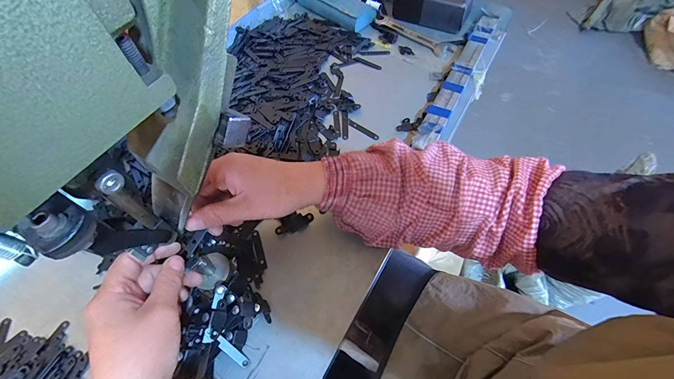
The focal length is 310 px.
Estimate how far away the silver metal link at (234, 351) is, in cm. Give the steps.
Opposite edges: (216, 338), (248, 365)
Real size ≈ 3.9 cm
Size in the image = √((248 − 216)² + (365 − 338)²) = 42 px
Depth = focal length × real size / size in the image = 310 × 3.9 / 42 = 28.8 cm
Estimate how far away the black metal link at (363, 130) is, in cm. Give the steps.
Opposite edges: (348, 121), (378, 139)
Real size ≈ 5.0 cm
Size in the image = √((378 − 348)² + (139 − 121)²) = 35 px
Depth = focal length × real size / size in the image = 310 × 5.0 / 35 = 44.3 cm
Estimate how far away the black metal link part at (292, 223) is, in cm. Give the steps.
Opposite edges: (275, 228), (314, 218)
Real size ≈ 4.8 cm
Size in the image = √((314 − 275)² + (228 − 218)²) = 40 px
Depth = focal length × real size / size in the image = 310 × 4.8 / 40 = 37.2 cm
